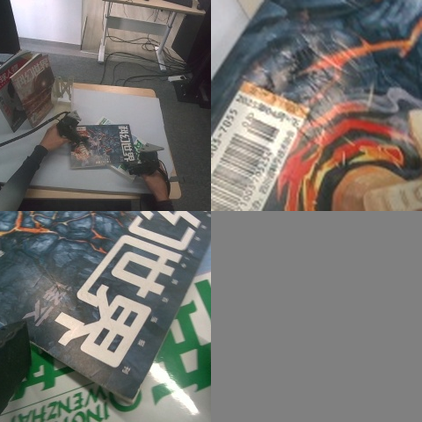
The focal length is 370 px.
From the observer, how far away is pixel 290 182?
0.297ft

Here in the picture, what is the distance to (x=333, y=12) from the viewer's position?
12.4 centimetres

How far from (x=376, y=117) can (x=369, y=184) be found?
0.020 meters

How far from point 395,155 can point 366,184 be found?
0.042 feet

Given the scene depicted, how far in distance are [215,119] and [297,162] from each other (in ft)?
0.076

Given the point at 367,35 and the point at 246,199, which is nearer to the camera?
the point at 246,199

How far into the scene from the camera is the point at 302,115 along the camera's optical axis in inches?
3.97

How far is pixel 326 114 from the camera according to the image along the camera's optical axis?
10.3 cm

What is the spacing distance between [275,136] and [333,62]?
0.033 meters

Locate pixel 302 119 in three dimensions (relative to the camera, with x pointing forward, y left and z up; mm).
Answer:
(100, 4, -4)

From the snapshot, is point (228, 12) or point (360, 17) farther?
point (228, 12)

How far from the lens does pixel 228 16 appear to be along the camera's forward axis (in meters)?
0.149

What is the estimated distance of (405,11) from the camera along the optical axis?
133mm

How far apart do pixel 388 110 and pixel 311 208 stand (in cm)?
3.7

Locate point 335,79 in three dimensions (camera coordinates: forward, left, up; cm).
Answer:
(11.0, -0.5, 0.7)

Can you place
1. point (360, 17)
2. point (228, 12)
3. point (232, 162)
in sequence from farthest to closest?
point (228, 12) → point (360, 17) → point (232, 162)

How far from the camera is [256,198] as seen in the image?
0.087 m

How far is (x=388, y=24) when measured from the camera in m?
0.127

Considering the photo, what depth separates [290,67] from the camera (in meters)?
0.109

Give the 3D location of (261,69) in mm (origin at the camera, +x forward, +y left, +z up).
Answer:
(106, 16, 10)

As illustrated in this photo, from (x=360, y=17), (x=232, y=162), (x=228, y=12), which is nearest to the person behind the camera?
(x=232, y=162)

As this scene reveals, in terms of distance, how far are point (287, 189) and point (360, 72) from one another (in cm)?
4.3

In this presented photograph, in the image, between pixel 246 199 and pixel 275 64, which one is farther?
pixel 275 64
